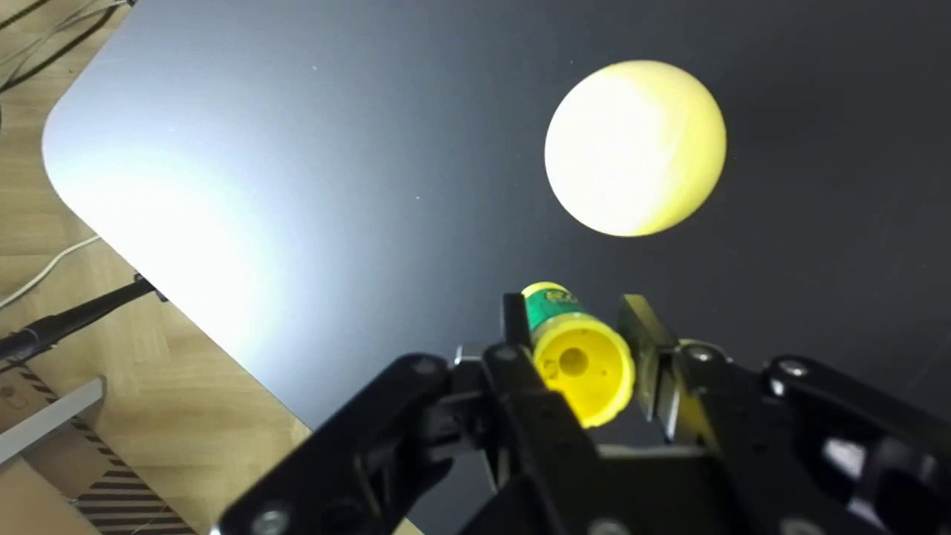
Q1. I'd like to know the width of the ball.
A1. 7.2cm

Q2. What depth does the camera see the ball at?
A2. 21.4cm

